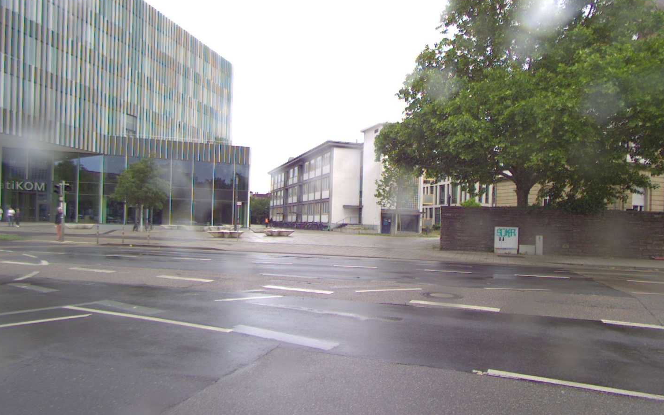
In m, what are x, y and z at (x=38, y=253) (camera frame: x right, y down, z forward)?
(-8.37, 1.27, 13.12)

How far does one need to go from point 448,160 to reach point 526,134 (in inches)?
388

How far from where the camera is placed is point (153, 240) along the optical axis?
23858 millimetres

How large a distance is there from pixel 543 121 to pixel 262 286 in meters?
14.6

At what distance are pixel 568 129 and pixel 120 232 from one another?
73.1 ft

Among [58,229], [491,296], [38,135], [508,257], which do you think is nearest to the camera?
[491,296]

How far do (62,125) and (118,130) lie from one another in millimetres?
6479

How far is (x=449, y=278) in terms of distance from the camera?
10.3 m

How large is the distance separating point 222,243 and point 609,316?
1873 centimetres

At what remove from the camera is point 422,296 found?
8.01 metres

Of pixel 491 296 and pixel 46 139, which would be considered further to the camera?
pixel 46 139

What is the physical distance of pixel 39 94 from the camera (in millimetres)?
45505

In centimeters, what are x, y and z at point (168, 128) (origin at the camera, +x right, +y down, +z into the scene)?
(-2313, -1068, 6565)

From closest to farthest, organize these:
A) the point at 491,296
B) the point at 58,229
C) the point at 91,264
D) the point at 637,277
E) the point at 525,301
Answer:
1. the point at 525,301
2. the point at 491,296
3. the point at 91,264
4. the point at 637,277
5. the point at 58,229

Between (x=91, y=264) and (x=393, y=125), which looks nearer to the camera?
(x=91, y=264)

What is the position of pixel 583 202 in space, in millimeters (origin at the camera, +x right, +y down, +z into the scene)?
(12703, -244, 23214)

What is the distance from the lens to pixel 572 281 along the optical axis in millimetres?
10567

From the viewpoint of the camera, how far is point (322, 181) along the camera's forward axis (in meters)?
63.1

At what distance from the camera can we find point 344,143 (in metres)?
61.5

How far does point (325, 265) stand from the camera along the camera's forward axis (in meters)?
12.2

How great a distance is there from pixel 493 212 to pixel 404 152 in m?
7.32

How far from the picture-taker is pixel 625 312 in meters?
7.08

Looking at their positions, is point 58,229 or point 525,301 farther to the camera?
point 58,229
